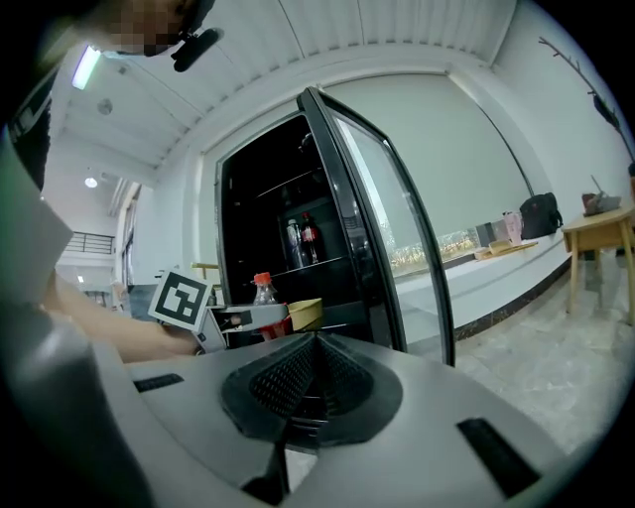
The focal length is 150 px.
- Roughly how far is the spot at (239, 202) from the spot at (215, 272) in the actual scene?
- 44.2in
- What's the depth to the spot at (215, 272)?
- 49.8in
- Need depth of the spot at (302, 244) from the camera.
- 23.2in
- How far into the scene is the spot at (398, 157), counting from the camera?
- 18.0in
